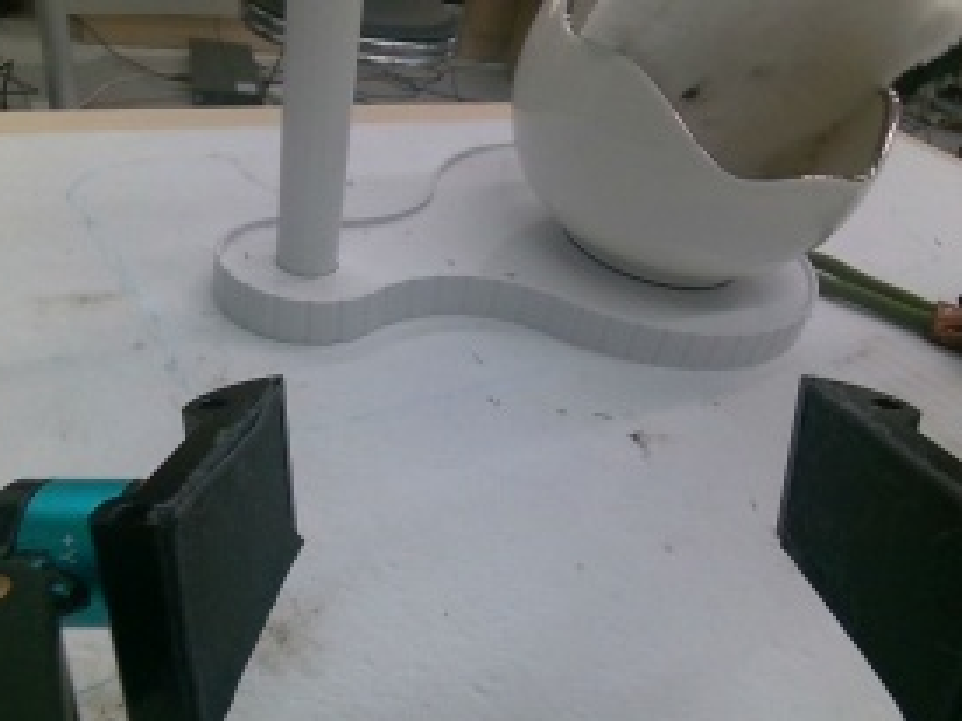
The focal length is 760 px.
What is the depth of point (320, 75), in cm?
21.3
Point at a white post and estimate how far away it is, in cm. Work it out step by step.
Pixel: (316, 106)
Edge pixels: (280, 133), (346, 139)
Span in pixels = sqrt((346 - 280)^2 + (139 - 133)^2) = 66 px
Real span ≈ 2.0 cm
Distance = focal length * real span / span in pixels = 760 * 2.0 / 66 = 23.0 cm
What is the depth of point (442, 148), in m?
0.393
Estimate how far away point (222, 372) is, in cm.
22.4
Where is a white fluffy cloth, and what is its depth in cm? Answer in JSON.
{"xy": [764, 64], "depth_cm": 26.0}
